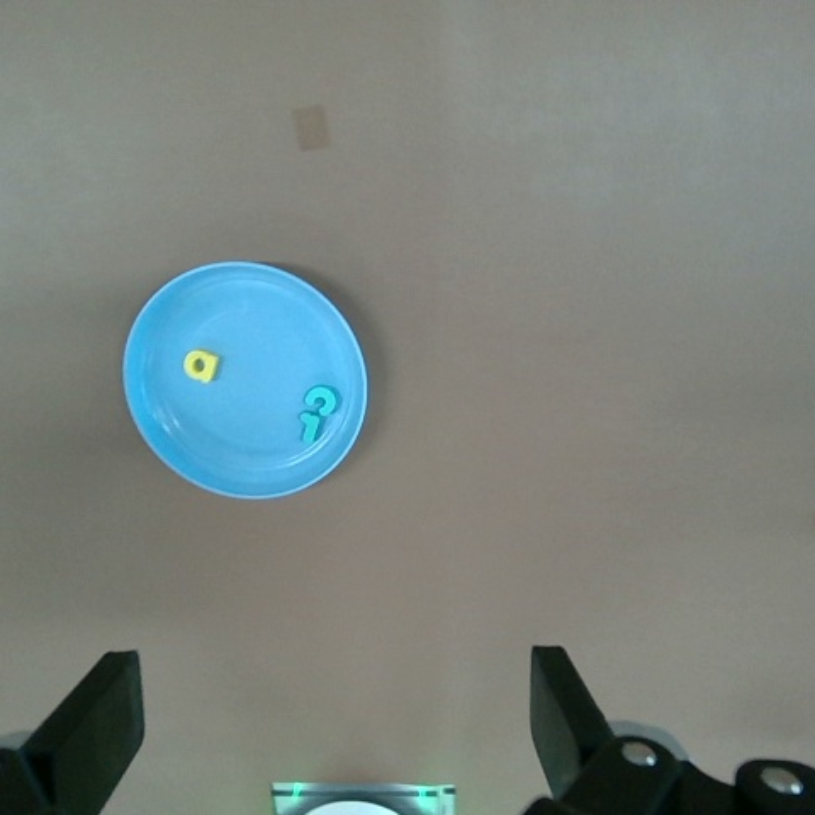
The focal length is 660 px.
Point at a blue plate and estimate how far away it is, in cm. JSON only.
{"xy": [243, 360], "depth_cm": 54.2}
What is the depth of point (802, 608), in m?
0.602
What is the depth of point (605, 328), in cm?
52.6
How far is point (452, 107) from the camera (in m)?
0.478
